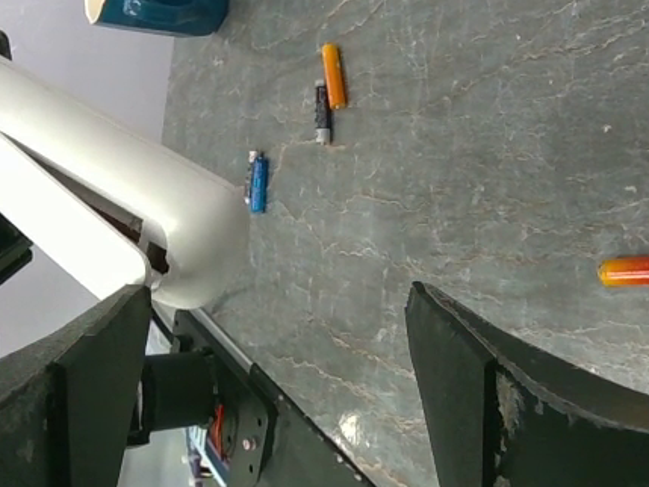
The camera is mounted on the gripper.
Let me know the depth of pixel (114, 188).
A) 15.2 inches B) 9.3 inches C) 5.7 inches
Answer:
C) 5.7 inches
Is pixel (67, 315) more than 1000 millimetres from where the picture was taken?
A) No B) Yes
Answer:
A) No
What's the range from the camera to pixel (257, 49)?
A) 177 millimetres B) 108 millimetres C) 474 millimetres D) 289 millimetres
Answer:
C) 474 millimetres
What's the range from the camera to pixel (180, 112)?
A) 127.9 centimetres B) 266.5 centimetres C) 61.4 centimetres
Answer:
C) 61.4 centimetres
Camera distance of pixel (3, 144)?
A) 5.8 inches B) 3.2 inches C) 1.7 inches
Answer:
A) 5.8 inches
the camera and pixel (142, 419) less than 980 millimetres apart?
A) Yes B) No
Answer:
A) Yes
